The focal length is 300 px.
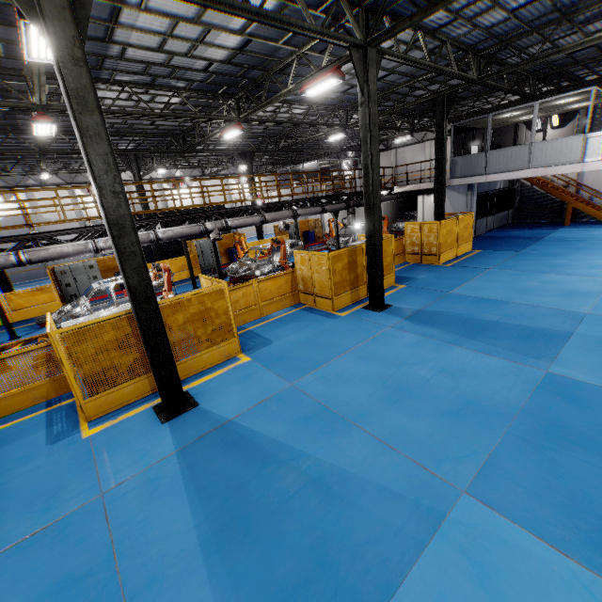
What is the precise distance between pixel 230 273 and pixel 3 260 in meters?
9.47

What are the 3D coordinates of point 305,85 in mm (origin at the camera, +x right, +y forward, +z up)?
(150, 10672, 7654)

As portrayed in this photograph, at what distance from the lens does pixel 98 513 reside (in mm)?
4652

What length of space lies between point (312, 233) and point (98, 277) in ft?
57.7

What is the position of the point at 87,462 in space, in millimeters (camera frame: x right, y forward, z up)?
(-4020, 5680, -3044)

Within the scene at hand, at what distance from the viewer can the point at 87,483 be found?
5.20 m

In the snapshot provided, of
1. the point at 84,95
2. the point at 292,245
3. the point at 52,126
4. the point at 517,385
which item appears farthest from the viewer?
the point at 292,245

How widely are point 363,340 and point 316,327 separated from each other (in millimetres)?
1881

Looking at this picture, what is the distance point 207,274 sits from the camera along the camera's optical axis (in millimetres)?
19172

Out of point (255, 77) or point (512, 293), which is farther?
point (255, 77)

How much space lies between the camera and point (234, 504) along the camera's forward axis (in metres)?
4.51

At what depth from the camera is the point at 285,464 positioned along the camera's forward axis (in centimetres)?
509

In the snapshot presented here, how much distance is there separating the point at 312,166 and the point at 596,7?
22261 millimetres

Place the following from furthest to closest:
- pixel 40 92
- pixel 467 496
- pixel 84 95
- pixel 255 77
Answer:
pixel 255 77 > pixel 40 92 > pixel 84 95 > pixel 467 496

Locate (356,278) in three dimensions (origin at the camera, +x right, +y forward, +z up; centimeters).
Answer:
(223, 1200, 88)

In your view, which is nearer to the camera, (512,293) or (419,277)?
(512,293)

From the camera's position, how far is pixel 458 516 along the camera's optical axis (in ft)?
13.0

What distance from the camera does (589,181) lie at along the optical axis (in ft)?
72.6

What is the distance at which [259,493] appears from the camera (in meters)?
4.64

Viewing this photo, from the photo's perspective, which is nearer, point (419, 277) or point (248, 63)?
point (248, 63)

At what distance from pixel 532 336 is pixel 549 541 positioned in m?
5.80

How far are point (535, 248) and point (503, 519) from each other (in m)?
17.5

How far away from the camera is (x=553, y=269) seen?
1298cm
